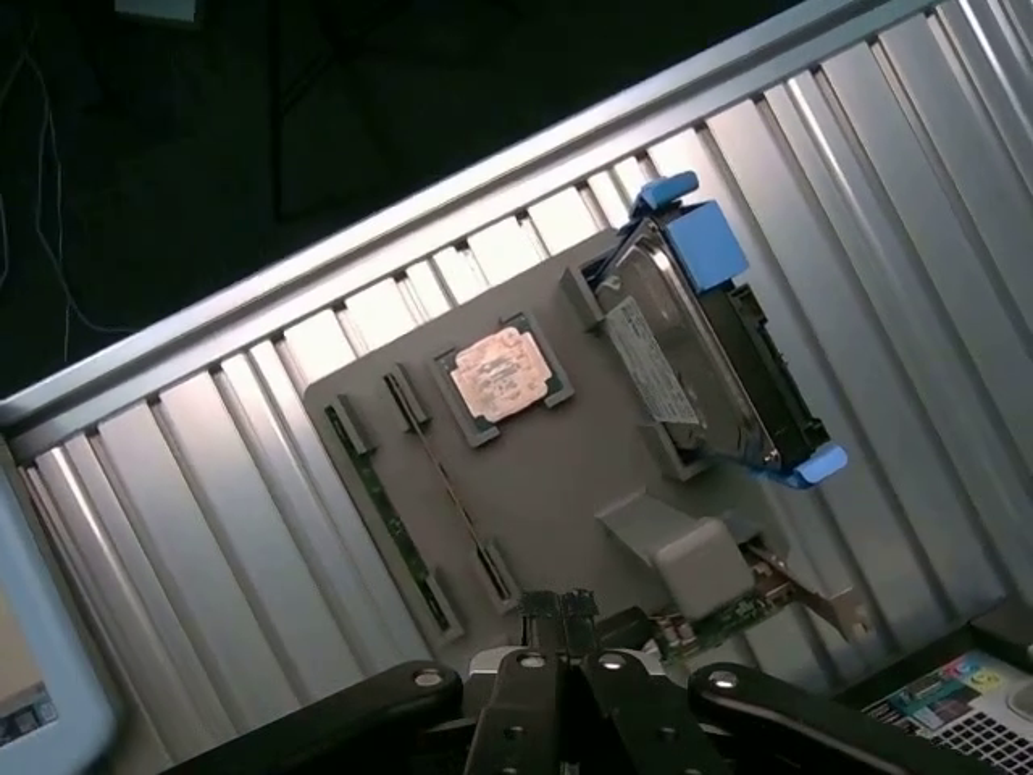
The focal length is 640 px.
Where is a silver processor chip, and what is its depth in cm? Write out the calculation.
Position in the image: (501, 375)
Edges: (462, 395), (540, 354)
Apparent span = √((540 - 462)² + (395 - 354)²) = 88 px
Actual span ≈ 4.9 cm
Depth = focal length × actual span / apparent span = 640 × 4.9 / 88 = 35.6 cm
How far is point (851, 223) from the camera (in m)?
0.379
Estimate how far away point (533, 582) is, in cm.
36.0
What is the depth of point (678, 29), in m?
1.231
